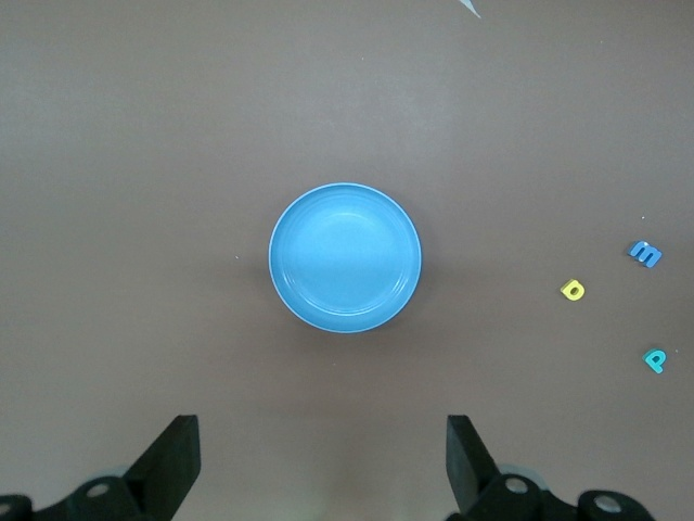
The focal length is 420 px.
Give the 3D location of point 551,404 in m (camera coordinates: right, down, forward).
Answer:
(0.287, 0.198, 0.596)

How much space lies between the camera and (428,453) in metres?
0.62

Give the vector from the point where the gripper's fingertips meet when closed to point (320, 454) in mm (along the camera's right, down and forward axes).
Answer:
(-34, 219, 460)

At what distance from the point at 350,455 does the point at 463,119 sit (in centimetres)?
49.6

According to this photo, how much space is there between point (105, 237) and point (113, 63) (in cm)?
22.6

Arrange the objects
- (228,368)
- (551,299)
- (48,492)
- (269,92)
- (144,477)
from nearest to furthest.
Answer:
(144,477)
(269,92)
(551,299)
(228,368)
(48,492)

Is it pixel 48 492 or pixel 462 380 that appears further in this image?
pixel 48 492

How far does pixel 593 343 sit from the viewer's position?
22.71 inches

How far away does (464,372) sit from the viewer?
59.1 centimetres

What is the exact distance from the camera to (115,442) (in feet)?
2.08

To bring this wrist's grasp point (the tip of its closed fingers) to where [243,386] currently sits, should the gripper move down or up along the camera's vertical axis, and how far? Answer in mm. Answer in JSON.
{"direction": "down", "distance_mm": 114}

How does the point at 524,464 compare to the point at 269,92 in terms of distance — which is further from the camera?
the point at 524,464

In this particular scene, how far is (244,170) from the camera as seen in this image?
551 mm

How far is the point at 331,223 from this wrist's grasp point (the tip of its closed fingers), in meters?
0.41

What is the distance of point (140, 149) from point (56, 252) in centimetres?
19.2

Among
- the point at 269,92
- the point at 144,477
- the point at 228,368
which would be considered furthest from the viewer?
the point at 228,368

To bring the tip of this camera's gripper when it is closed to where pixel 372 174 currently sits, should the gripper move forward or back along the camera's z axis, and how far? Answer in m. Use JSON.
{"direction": "forward", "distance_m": 0.381}

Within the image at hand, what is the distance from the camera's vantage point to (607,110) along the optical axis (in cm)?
51.8

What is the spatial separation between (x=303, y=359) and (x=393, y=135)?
32.9 cm

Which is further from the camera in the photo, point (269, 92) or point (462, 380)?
point (462, 380)

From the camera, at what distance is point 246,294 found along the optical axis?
1.913 ft

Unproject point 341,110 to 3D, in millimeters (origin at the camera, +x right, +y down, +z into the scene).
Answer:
(-12, -196, 531)

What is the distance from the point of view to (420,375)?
59.5 cm

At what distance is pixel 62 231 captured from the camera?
57.7 cm

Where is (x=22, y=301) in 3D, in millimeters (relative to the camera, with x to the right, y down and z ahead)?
(-471, 52, 598)

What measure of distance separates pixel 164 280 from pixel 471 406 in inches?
18.47

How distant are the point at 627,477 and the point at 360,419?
0.40 m
